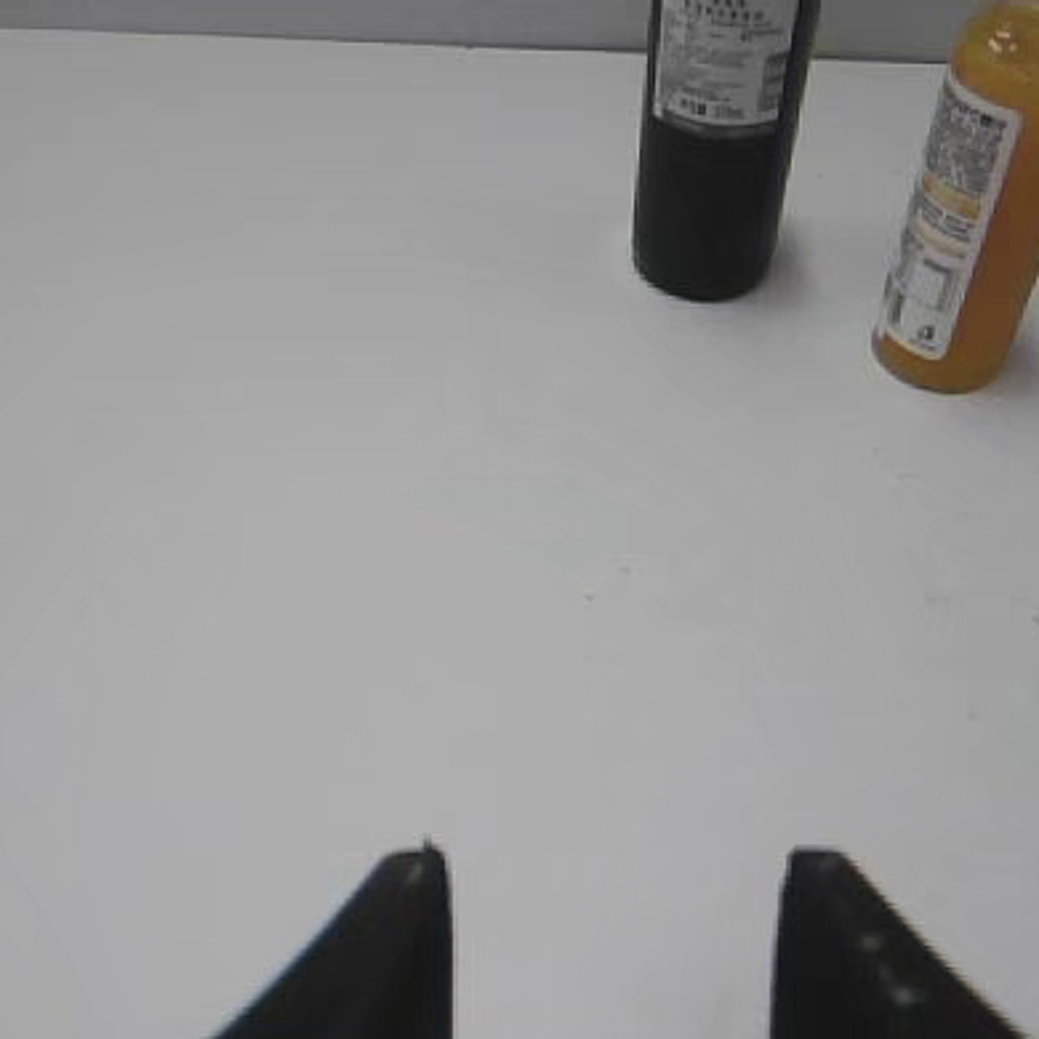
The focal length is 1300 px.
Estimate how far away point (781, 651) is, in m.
0.433
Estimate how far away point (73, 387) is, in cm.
49.2
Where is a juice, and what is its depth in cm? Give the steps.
Pixel: (720, 134)
Endpoints: (640, 141), (791, 155)
Size in the image = √((791 - 640)² + (155 - 141)²) = 152 px
Physical size ≈ 5.8 cm
Depth = focal length × physical size / size in the image = 1300 × 5.8 / 152 = 49.6 cm
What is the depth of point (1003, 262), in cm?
47.0
